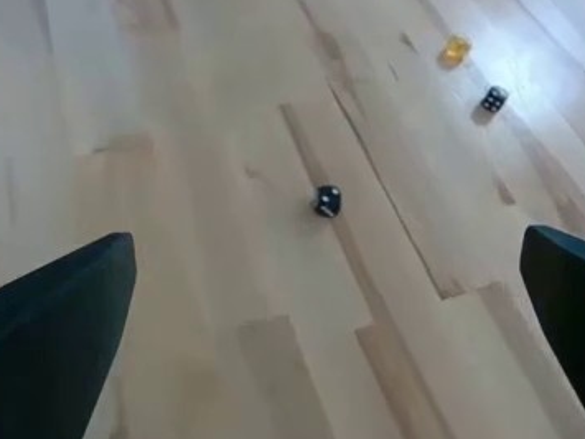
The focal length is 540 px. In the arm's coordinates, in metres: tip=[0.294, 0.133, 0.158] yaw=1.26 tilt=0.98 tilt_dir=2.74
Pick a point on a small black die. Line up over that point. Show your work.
Small black die: pixel (328, 195)
Spot straight below the gripper: (263, 422)
Gap right in the image ≈ 0.034 m
Gap up in the image ≈ 0.121 m
Image right, in the arm's axes = (cos(yaw), sin(yaw)) = (cos(1.26), sin(1.26)) = (0.306, 0.952)
Image up, in the arm's axes = (-sin(yaw), cos(yaw)) = (-0.952, 0.306)
Move = gap right * image right + gap up * image up = 0.034 * (0.306, 0.952) + 0.121 * (-0.952, 0.306) = (-0.105, 0.069) m
New position = tip + move = (0.294, 0.133) + (-0.105, 0.069) = (0.189, 0.202) m
Length of the move = sqrt((-0.105)^2 + 0.069^2) = 0.126 m
Lined up to begin with (within 0.02 m)? 0.126 >= 0.02, so no
